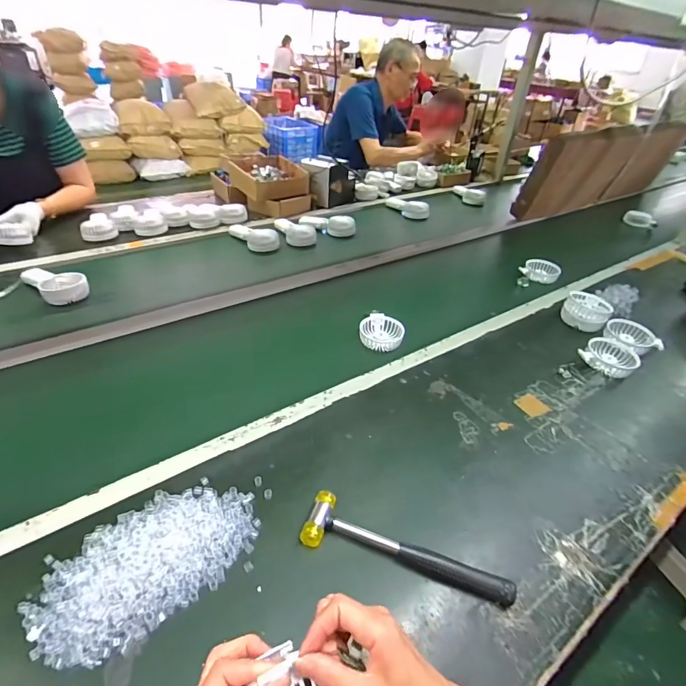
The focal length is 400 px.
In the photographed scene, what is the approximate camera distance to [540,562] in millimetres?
474

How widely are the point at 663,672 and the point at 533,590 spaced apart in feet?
3.003

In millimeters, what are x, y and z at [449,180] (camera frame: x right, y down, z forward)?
(457, -695, 1697)

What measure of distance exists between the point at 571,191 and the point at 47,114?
1682mm

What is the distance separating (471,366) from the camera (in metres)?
0.728

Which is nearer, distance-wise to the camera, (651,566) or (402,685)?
(402,685)

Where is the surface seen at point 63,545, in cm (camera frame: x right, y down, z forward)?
(-30.5, 22.1, 43.2)

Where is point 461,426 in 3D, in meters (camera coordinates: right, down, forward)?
(0.187, 0.131, 0.626)

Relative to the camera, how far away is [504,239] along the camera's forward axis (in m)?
1.432

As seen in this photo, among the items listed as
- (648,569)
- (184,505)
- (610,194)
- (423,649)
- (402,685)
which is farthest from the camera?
(610,194)

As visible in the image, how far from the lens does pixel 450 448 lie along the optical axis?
0.588 m

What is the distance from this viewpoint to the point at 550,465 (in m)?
0.577

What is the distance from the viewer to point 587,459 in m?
0.591

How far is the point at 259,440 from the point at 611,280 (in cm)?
102.0

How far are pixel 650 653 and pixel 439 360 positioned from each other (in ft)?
3.199

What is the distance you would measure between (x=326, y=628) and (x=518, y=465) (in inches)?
14.86

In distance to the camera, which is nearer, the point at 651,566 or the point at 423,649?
the point at 423,649

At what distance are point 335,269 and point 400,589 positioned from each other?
751 mm

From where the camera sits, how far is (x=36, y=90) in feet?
3.568

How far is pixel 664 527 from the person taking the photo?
52.5 cm

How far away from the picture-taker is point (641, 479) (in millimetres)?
580

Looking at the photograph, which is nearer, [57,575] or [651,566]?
[57,575]

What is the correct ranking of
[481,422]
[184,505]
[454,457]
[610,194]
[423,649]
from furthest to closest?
[610,194], [481,422], [454,457], [184,505], [423,649]
